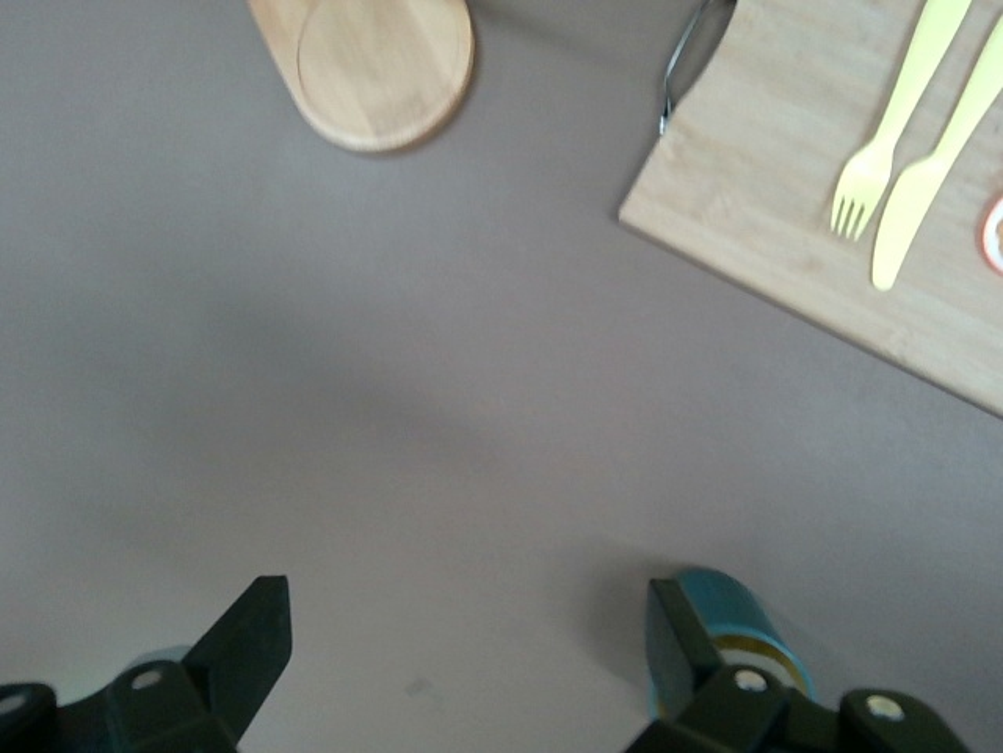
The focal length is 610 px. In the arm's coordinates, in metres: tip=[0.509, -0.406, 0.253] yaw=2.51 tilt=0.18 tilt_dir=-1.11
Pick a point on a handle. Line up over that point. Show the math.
Handle: pixel (931, 54)
Going straight down, the gripper lands at: (552, 470)
Error right in the image ≈ 0.229 m
Error up in the image ≈ 0.246 m
Image right, in the arm's axes = (cos(yaw), sin(yaw)) = (cos(2.51), sin(2.51)) = (-0.807, 0.590)
Image up, in the arm's axes = (-sin(yaw), cos(yaw)) = (-0.590, -0.807)
Move = error right × image right + error up × image up = 0.229 × (-0.807, 0.590) + 0.246 × (-0.590, -0.807) = (-0.330, -0.063) m
Goal = tip + move = (0.509, -0.406) + (-0.330, -0.063) = (0.179, -0.469) m
Distance to move = √((-0.330)² + (-0.063)²) = 0.336 m
Lined up before the move (within 0.02 m)? 0.336 ≥ 0.02, so no
